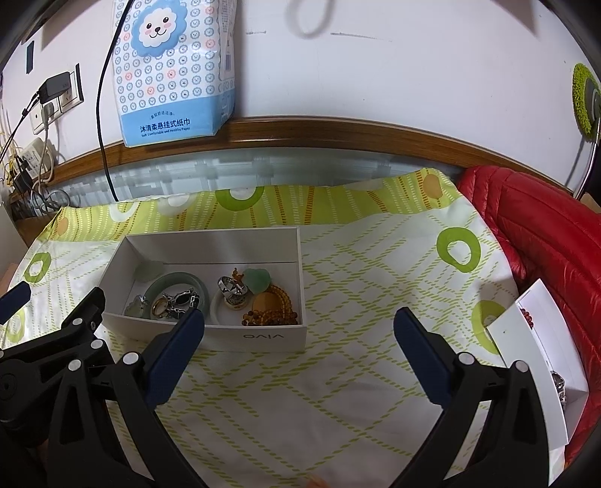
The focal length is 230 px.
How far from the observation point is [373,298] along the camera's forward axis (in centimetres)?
19.8

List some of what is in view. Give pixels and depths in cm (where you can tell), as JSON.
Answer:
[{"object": "red padded jacket", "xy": [533, 225]}, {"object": "green pendant", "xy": [259, 280], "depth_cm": 19.6}, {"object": "white open box", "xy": [259, 336], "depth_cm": 14.3}, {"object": "silver ring", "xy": [231, 289]}, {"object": "pale green bangle", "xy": [177, 280]}, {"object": "black-stone bracelet", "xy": [184, 300]}]

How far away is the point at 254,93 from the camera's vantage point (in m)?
0.267

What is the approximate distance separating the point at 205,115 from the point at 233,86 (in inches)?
2.99

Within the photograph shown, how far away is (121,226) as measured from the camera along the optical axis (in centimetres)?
26.7

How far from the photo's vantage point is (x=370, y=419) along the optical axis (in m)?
0.122

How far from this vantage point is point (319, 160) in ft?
1.087

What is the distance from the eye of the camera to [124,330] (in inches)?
5.77

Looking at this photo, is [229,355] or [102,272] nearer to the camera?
[229,355]

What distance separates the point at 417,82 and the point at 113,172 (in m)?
0.563

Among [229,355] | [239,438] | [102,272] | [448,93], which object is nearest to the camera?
[239,438]

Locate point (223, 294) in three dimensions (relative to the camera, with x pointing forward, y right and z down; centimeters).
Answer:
(19.4, -6.6, 4.3)

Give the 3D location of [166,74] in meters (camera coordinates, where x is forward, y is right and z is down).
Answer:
(0.174, -0.148, -0.194)

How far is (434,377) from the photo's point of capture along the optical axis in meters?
0.062

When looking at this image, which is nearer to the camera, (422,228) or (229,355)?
(229,355)

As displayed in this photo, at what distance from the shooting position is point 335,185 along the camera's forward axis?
35.1 centimetres

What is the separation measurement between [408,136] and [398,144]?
2.0 centimetres

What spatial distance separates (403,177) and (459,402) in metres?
0.306
